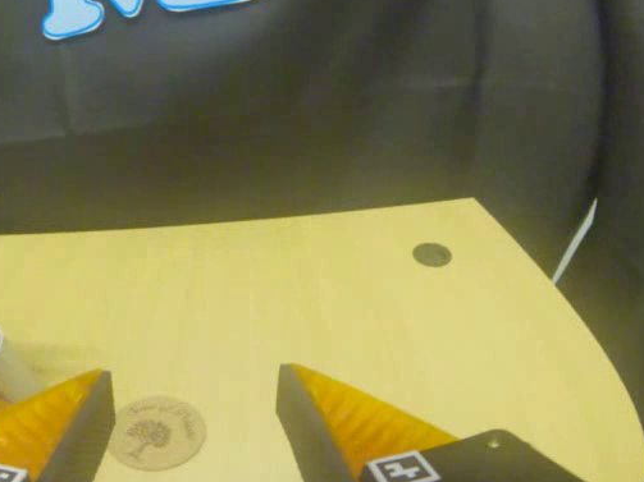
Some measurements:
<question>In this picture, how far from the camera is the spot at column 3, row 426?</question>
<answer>The depth is 8 centimetres.</answer>
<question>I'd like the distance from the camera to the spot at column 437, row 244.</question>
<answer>59 centimetres or so.</answer>
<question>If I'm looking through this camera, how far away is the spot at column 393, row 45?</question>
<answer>Close to 52 centimetres.</answer>
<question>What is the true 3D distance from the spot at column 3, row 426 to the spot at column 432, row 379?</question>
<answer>Looks like 37 centimetres.</answer>
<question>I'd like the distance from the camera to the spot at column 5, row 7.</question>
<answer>Roughly 39 centimetres.</answer>
